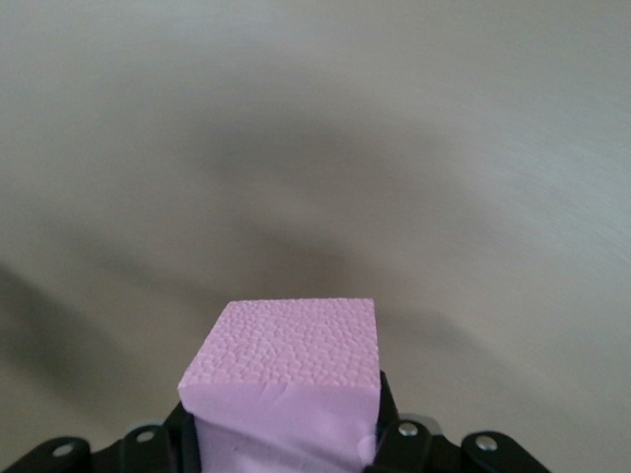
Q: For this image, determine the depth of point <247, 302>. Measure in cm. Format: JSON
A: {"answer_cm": 17.4}
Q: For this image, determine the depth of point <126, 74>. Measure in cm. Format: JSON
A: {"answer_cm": 24.0}
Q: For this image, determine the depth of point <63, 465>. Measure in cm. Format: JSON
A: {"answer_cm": 10.0}
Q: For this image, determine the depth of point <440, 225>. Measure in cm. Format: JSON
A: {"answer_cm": 21.2}
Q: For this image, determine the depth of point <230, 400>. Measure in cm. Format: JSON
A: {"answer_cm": 12.4}
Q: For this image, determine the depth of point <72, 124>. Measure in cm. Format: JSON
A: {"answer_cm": 25.6}
